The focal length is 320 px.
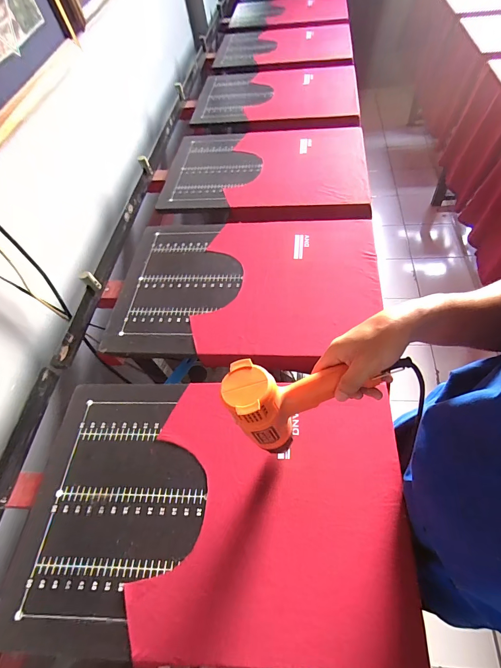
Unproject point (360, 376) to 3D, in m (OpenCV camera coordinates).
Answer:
(0.124, 0.048, 0.340)

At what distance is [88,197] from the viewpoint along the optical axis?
4.773 feet

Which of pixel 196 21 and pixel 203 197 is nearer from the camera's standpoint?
pixel 203 197

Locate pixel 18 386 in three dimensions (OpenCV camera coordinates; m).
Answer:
(-0.470, 0.112, 0.693)

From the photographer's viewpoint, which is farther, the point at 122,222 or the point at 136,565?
the point at 122,222

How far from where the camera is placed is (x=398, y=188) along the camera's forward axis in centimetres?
245.0

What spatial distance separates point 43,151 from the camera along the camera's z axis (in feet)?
4.506

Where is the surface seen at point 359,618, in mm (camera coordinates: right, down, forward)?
(147, 380, 384)

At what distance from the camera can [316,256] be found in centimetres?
77.9

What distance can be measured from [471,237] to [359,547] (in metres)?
1.390

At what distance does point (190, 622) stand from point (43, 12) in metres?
1.228

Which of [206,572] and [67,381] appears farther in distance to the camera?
[67,381]

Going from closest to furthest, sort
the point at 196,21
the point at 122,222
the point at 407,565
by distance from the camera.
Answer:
the point at 407,565 < the point at 122,222 < the point at 196,21

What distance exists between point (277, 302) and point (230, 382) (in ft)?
1.308

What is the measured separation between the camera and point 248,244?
826 millimetres

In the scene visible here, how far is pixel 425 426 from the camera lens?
373 millimetres

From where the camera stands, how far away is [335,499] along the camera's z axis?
0.469 metres

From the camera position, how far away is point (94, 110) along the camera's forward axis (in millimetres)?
1387

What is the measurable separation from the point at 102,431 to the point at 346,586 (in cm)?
47.9

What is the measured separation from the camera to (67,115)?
1.366 m

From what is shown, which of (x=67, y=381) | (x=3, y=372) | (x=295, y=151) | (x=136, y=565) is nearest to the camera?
(x=136, y=565)

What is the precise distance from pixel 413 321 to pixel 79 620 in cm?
59.9

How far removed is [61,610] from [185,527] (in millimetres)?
193
